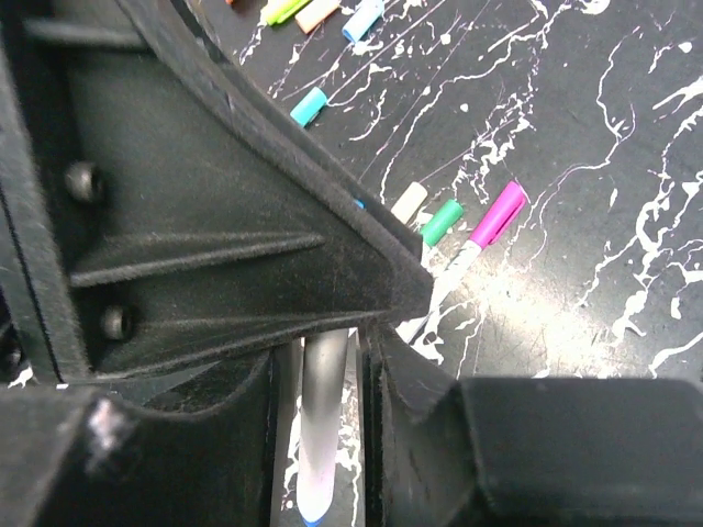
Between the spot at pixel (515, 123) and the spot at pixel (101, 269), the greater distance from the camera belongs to the spot at pixel (515, 123).
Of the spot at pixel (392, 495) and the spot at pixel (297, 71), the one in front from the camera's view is the spot at pixel (392, 495).
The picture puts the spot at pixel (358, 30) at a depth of 0.283 m.
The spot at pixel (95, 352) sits 0.083 m from the camera.
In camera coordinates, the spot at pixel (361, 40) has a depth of 0.289 m.
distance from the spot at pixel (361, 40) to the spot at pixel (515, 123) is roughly 0.117 m
